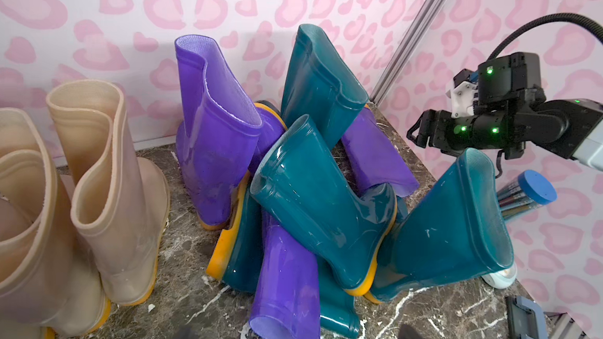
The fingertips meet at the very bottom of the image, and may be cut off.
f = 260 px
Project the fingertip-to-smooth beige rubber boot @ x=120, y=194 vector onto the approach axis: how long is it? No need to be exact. 5 in
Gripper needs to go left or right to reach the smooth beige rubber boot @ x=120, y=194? left
